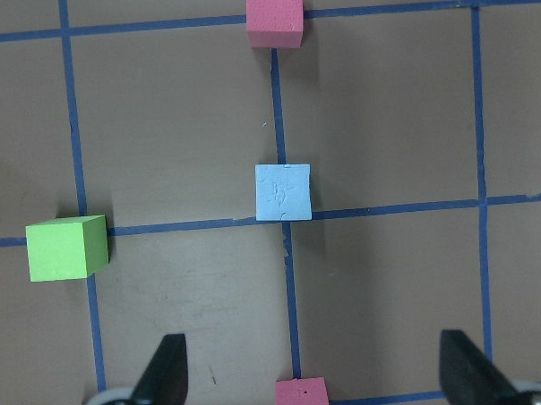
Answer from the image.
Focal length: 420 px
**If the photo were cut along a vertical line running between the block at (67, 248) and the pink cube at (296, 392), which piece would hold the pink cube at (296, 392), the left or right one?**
Right.

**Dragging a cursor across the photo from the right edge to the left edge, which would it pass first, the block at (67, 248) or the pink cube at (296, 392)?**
The pink cube.

